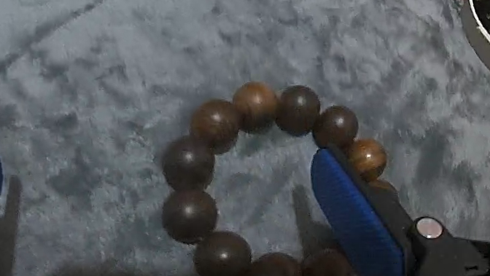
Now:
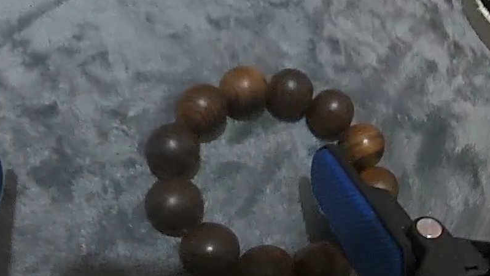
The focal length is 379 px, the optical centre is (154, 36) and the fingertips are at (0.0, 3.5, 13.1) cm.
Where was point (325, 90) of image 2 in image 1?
[331, 106]
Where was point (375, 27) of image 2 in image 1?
[379, 45]
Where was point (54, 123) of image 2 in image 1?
[73, 134]
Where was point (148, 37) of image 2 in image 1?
[163, 51]
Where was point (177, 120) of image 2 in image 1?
[191, 133]
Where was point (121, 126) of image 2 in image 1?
[137, 137]
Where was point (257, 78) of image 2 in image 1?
[268, 94]
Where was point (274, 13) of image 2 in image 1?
[284, 31]
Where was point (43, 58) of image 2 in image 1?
[61, 70]
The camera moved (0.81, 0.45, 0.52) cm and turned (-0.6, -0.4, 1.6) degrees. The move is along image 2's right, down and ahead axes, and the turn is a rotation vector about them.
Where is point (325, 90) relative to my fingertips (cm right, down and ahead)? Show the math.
Match in image 1: (331, 106)
Lens distortion: too large to triangulate
Depth by eye ≈ 14.2 cm
Right of the camera ≈ 6.9 cm
Down from the camera ≈ 2.2 cm
From the fingertips = (right, down, depth) − fingertips = (6.9, 2.2, 14.2) − (0.0, 3.5, 13.1) = (6.9, -1.3, 1.1) cm
Between the fingers? no
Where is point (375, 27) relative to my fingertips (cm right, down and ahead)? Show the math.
Match in image 1: (379, 45)
Lens distortion: too large to triangulate
Depth by eye ≈ 18.2 cm
Right of the camera ≈ 12.0 cm
Down from the camera ≈ -0.5 cm
From the fingertips = (right, down, depth) − fingertips = (12.0, -0.5, 18.2) − (0.0, 3.5, 13.1) = (12.0, -4.0, 5.1) cm
Between the fingers? no
